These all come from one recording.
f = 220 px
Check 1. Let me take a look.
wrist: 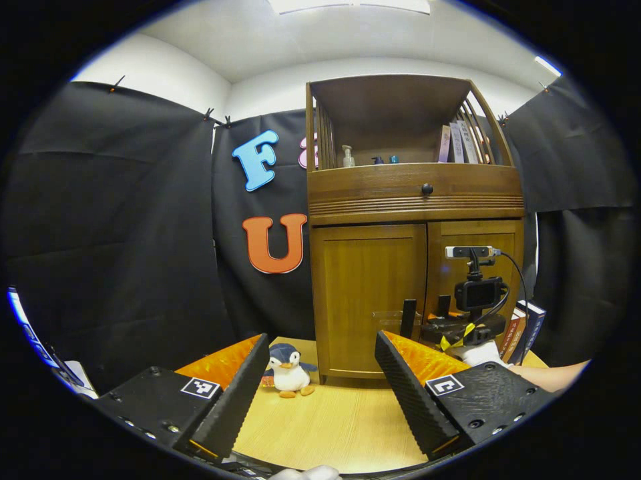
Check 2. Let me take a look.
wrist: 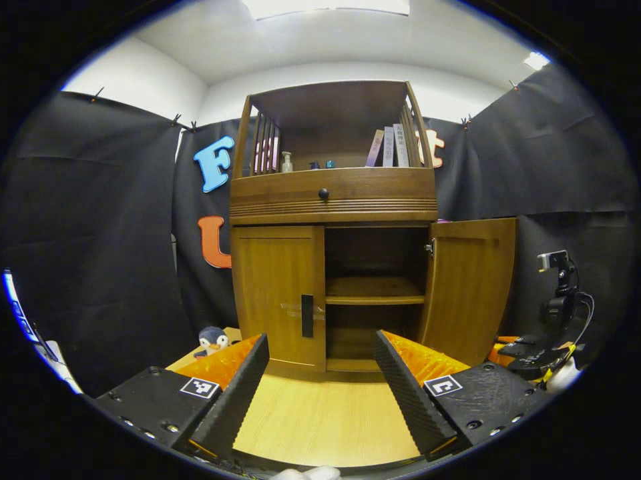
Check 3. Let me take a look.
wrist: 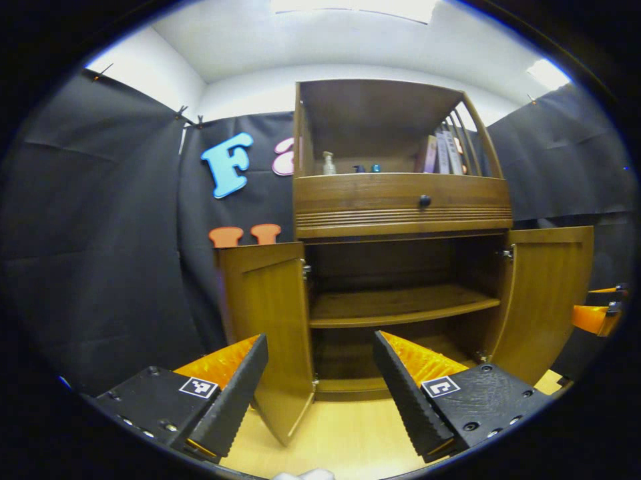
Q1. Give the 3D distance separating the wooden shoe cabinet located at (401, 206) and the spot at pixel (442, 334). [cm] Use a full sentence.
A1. The distance separating the wooden shoe cabinet located at (401, 206) and the spot at pixel (442, 334) is roughly 68.2 centimetres.

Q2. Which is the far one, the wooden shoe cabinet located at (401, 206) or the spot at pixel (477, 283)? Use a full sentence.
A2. Of the wooden shoe cabinet located at (401, 206) and the spot at pixel (477, 283), the more distant from the viewpoint is the spot at pixel (477, 283).

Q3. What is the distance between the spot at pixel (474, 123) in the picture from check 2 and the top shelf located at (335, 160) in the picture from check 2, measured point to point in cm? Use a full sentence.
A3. Measured in 3D, the distance from the spot at pixel (474, 123) in the picture from check 2 to the top shelf located at (335, 160) in the picture from check 2 is 92.7 centimetres.

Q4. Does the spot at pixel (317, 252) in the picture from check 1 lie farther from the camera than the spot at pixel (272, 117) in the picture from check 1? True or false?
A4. False.

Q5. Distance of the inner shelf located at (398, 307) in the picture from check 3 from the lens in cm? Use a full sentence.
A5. From where the picture was taken, the inner shelf located at (398, 307) in the picture from check 3 is about 49.8 centimetres away.

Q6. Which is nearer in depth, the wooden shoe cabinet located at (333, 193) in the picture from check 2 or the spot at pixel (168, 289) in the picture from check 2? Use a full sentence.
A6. Comparing the wooden shoe cabinet located at (333, 193) in the picture from check 2 and the spot at pixel (168, 289) in the picture from check 2, the smaller distance from the camera belongs to the wooden shoe cabinet located at (333, 193) in the picture from check 2.

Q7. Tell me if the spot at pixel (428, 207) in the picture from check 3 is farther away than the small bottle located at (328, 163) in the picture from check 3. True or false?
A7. False.

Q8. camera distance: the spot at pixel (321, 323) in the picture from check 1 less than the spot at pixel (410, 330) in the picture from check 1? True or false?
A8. False.

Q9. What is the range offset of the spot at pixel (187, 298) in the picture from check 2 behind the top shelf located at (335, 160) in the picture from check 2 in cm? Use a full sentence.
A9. Taking the top shelf located at (335, 160) in the picture from check 2 as the reference, the spot at pixel (187, 298) in the picture from check 2 is farther away by 18.8 centimetres.

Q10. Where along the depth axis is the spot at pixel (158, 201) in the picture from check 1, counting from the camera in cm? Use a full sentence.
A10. The spot at pixel (158, 201) in the picture from check 1 lies at roughly 67.8 centimetres from the camera.

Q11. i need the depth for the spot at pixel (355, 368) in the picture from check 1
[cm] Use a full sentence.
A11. The camera sees the spot at pixel (355, 368) in the picture from check 1 at a depth of 48.7 centimetres.

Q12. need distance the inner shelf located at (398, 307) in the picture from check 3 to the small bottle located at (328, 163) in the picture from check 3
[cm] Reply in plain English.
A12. Straight-line distance, the inner shelf located at (398, 307) in the picture from check 3 to the small bottle located at (328, 163) in the picture from check 3: 57.8 centimetres.

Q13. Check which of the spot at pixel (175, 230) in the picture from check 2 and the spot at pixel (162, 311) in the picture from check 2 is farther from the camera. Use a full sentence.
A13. In terms of distance to the camera, between the spot at pixel (175, 230) in the picture from check 2 and the spot at pixel (162, 311) in the picture from check 2 the larger belongs to the spot at pixel (175, 230) in the picture from check 2.

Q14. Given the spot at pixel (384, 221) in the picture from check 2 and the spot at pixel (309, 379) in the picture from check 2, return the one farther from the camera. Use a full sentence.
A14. Of the spot at pixel (384, 221) in the picture from check 2 and the spot at pixel (309, 379) in the picture from check 2, the one with the larger depth is the spot at pixel (309, 379) in the picture from check 2.

